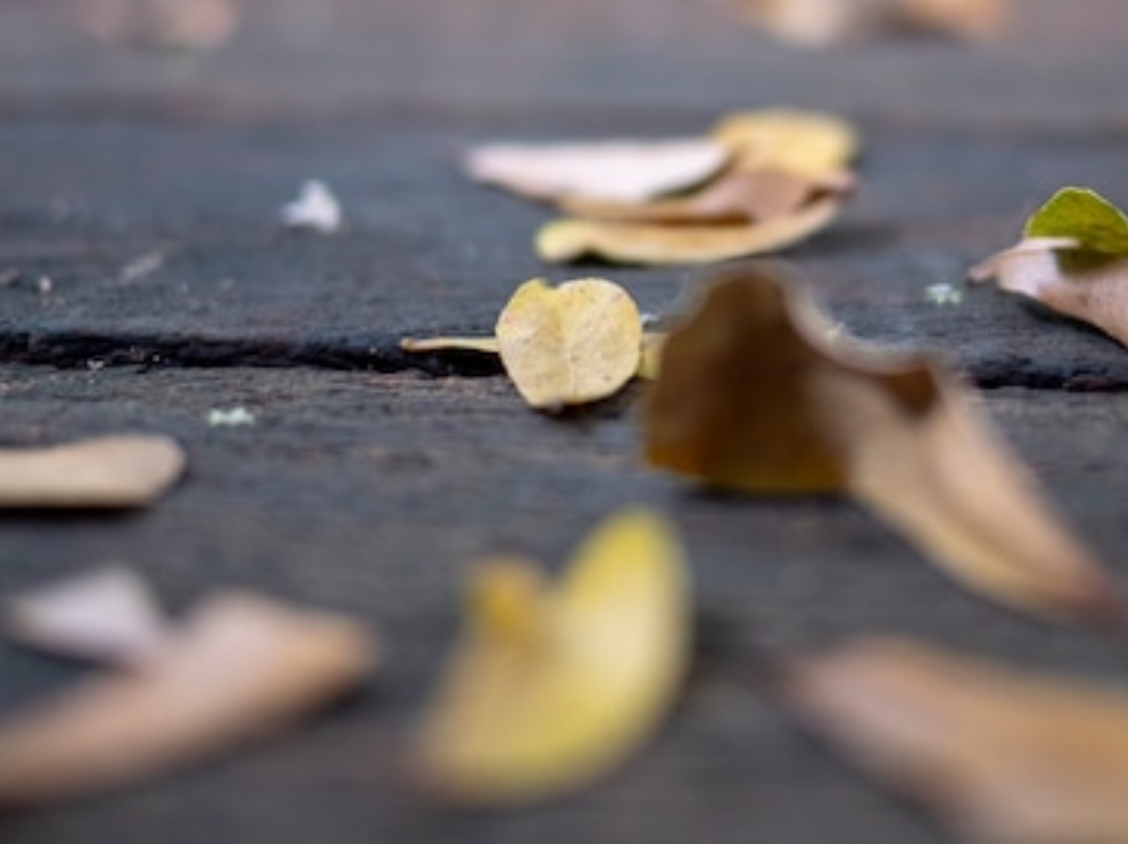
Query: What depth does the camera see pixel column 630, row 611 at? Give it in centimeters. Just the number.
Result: 27.7
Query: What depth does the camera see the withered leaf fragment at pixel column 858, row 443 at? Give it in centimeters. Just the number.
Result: 30.4
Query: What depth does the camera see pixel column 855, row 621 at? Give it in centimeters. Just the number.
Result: 28.5
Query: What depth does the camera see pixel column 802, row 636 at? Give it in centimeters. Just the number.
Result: 28.2
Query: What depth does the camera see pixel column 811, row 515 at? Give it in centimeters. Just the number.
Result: 30.5
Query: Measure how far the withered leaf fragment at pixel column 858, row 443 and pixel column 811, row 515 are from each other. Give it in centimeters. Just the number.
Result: 0.9
